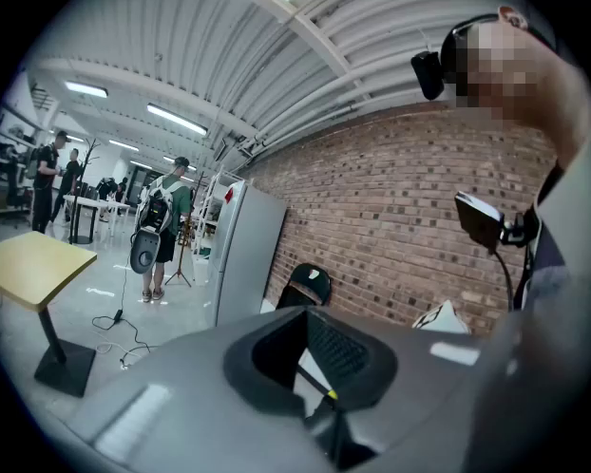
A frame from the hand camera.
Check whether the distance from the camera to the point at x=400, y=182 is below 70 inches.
yes
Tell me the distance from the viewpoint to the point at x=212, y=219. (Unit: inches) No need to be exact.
115 inches
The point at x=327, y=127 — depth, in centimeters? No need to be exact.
148 centimeters
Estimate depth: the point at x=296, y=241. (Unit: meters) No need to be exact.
1.43 meters
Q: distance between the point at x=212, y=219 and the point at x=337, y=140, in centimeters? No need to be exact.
285 centimeters
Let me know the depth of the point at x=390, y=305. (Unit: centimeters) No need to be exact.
72 centimeters
